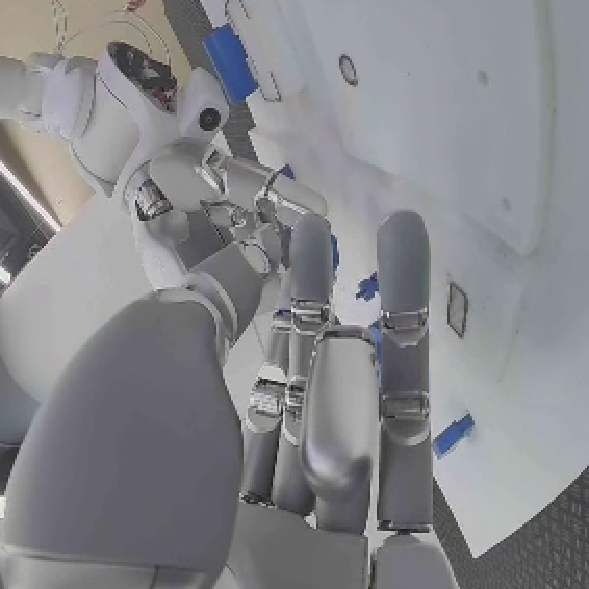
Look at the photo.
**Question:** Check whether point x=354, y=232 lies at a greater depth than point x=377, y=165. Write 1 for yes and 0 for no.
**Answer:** 1

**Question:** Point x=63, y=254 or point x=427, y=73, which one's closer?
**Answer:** point x=427, y=73

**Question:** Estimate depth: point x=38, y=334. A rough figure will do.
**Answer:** 121 centimetres

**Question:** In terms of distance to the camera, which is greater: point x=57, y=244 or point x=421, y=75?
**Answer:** point x=57, y=244

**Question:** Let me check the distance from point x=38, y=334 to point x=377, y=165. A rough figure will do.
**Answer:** 190 centimetres

